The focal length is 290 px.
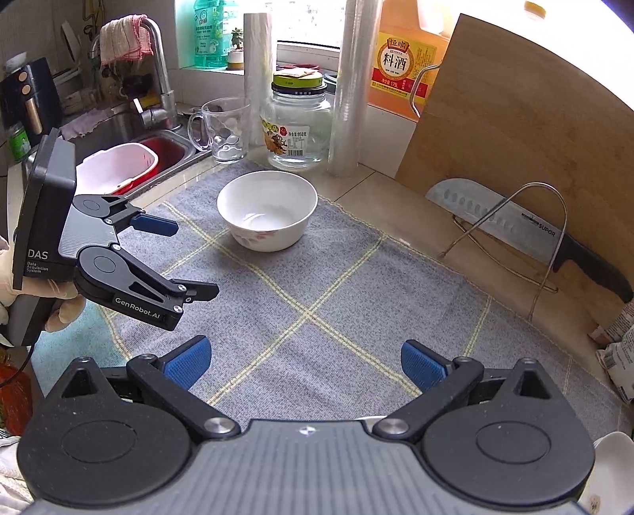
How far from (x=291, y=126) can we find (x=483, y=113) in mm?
255

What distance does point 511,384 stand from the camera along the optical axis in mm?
64

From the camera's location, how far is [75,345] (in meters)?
0.23

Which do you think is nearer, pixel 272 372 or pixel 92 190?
pixel 272 372

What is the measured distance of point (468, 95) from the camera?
0.25m

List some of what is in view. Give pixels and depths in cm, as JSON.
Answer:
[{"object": "sink", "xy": [159, 147], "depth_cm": 51.2}]

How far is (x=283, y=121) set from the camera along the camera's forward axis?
14.86 inches

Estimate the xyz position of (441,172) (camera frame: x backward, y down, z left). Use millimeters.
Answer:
(-303, -115, -157)

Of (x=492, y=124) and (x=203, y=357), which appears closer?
(x=203, y=357)

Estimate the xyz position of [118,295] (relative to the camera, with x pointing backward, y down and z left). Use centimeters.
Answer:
(-15.9, 1.6, 11.9)

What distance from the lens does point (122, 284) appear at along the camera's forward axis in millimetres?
163

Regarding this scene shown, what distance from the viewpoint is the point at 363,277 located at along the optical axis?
0.31m

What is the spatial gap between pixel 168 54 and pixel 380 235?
762 millimetres

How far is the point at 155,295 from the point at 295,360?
129mm

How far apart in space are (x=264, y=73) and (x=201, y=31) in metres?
0.35

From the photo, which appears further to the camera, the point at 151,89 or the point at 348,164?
the point at 151,89

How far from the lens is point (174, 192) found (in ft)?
1.30

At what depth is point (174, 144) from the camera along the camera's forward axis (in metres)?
0.52
